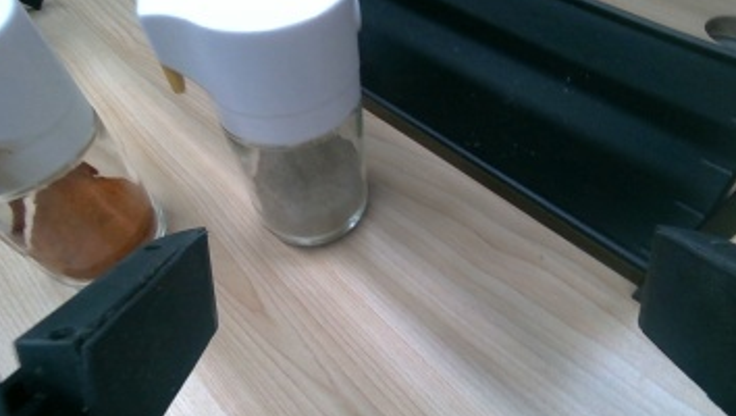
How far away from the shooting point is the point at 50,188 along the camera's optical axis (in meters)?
0.170

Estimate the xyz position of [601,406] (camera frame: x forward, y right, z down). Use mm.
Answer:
(186, 99, 84)

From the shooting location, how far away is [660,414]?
0.601 feet

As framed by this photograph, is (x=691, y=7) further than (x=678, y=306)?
Yes

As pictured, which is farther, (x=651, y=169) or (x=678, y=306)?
(x=651, y=169)

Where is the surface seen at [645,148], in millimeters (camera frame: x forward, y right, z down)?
(251, 158, -34)

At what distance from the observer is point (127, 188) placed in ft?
0.679

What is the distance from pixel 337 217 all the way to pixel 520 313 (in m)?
0.098

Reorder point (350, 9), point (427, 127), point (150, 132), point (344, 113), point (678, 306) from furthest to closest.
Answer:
point (150, 132) > point (427, 127) > point (344, 113) > point (350, 9) > point (678, 306)

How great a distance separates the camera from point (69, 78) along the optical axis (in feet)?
0.559

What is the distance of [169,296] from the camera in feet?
0.234

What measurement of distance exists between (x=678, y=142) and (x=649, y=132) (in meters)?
0.016

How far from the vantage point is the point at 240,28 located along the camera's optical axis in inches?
5.24

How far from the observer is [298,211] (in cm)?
20.7

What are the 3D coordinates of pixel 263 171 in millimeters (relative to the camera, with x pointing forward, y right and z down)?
(188, -43, -15)

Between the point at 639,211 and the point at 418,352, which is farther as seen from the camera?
the point at 639,211

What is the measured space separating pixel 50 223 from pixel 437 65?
0.234 meters

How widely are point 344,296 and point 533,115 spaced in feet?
0.516

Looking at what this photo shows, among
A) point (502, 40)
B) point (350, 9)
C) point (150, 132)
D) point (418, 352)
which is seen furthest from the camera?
point (502, 40)

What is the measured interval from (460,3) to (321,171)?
233 millimetres

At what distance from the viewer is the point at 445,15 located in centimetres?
33.8

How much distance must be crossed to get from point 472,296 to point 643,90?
7.17 inches

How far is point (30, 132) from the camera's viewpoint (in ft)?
0.503
